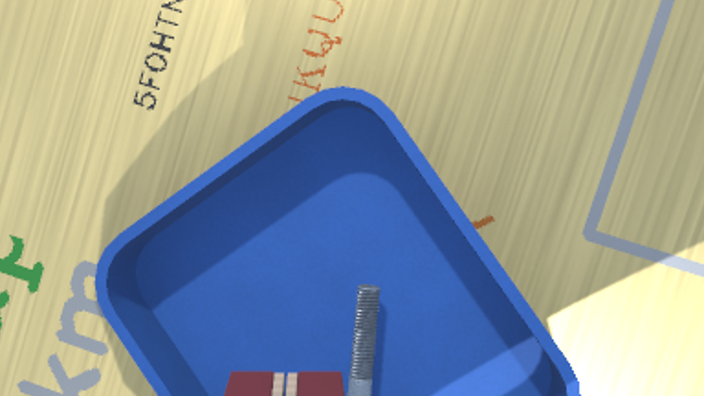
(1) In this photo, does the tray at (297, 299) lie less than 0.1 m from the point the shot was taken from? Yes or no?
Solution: no
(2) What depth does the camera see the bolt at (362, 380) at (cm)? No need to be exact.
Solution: 17
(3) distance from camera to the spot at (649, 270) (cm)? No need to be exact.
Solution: 17
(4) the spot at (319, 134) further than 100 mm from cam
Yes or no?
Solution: yes
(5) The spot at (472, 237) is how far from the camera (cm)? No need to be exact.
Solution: 16
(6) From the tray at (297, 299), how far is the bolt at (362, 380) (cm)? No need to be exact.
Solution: 3
